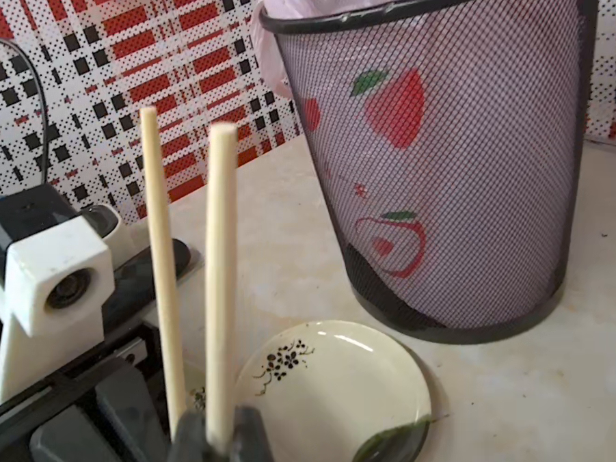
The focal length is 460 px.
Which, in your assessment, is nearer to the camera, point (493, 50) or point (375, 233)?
point (493, 50)

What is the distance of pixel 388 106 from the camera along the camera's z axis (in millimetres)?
308

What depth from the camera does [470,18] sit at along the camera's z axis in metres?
0.27

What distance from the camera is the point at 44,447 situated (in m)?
0.16

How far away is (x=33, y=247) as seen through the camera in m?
0.14

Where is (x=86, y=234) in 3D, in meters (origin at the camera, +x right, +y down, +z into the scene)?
(-0.082, 0.001, 0.158)

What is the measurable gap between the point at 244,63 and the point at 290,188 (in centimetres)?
24.3

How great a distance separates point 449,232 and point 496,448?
137 mm

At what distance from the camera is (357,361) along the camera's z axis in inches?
16.41

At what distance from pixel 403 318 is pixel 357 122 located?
179 mm

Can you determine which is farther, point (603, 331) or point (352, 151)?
point (603, 331)

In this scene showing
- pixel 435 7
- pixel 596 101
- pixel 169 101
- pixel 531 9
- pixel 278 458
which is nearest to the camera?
pixel 435 7

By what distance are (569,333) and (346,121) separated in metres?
0.24

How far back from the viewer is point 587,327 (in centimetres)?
41.8

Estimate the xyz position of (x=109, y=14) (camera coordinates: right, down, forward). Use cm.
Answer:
(-29.3, -30.1, 61.6)

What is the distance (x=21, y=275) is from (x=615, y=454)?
363 millimetres

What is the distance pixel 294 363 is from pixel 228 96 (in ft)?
1.62

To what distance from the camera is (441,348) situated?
425 mm

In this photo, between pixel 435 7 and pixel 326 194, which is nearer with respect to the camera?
pixel 435 7

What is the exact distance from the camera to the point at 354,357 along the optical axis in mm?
419

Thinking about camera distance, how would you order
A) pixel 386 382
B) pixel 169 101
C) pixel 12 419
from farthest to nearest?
pixel 169 101
pixel 386 382
pixel 12 419

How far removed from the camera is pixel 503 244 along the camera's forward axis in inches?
14.75

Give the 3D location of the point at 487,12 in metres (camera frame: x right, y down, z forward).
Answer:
(0.096, -0.114, 0.272)
